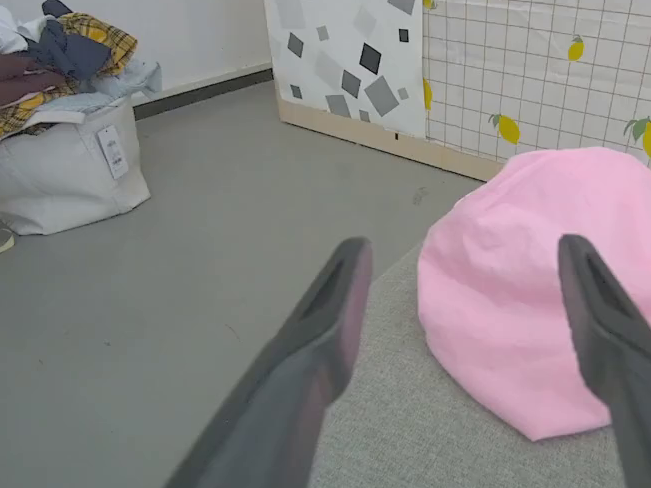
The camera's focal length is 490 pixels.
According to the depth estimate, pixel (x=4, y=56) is 100.5 cm from the camera.
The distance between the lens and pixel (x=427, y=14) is 107.6 cm.
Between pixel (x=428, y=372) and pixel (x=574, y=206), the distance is 13.5 cm.
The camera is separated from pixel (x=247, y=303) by 97.0 cm.
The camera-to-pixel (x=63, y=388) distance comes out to 86.8 cm.
